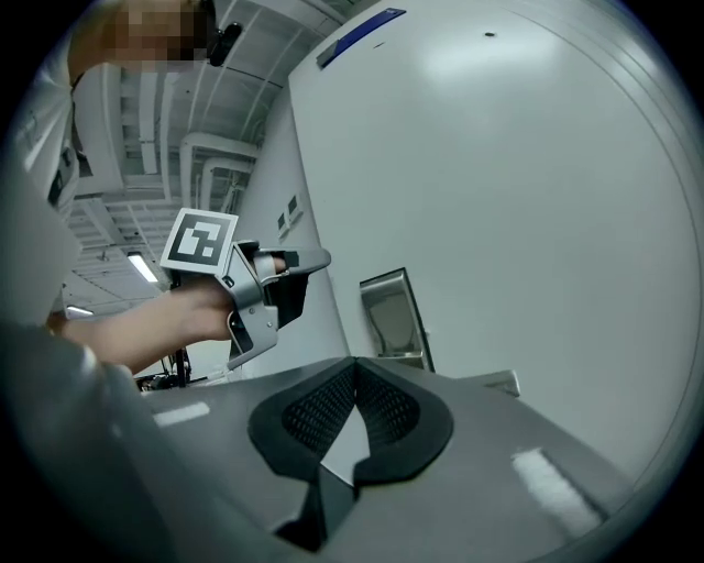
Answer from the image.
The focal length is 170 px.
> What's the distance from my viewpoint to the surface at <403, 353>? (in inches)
7.6 in
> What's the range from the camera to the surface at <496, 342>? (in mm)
139 mm
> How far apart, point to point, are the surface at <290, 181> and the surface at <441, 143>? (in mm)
553 mm
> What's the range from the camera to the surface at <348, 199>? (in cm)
25.0 cm
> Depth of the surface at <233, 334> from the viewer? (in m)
0.145 m
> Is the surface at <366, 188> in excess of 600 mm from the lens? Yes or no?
no
